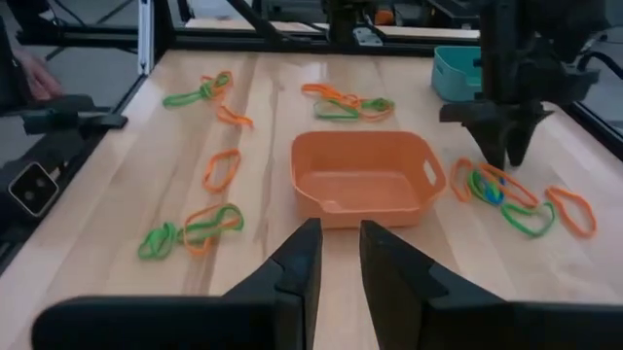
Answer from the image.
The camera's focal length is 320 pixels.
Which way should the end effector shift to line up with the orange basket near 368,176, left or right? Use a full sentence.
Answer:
Aligning the TCP with the orange basket near 368,176 requires a shift to the right.
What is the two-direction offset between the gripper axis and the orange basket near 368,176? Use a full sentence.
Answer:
The alignment correction needed for the orange basket near 368,176 in the gripper frame is 5.8 cm to the right and 8.2 cm down.
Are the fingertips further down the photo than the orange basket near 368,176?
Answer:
Yes.
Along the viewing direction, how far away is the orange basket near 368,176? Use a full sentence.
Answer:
The z-distance from the camera to the orange basket near 368,176 is 39.1 cm.
